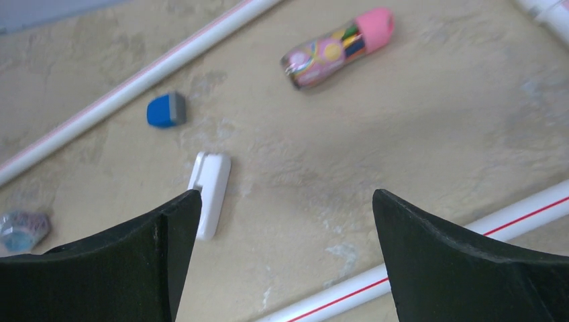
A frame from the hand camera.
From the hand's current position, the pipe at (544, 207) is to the right.
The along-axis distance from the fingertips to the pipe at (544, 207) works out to 0.042 m.
